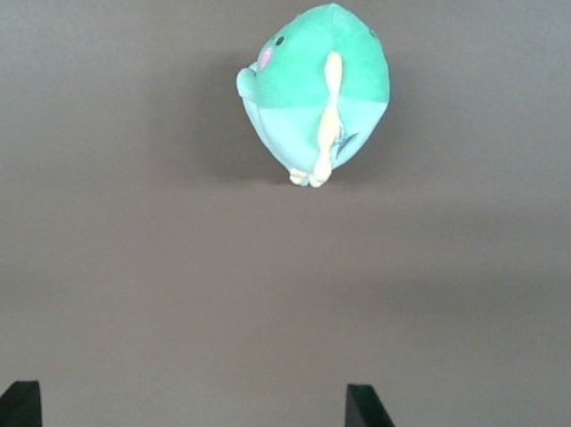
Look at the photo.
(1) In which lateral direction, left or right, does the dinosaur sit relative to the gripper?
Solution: Right.
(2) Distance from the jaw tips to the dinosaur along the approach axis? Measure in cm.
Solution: 21.7 cm.
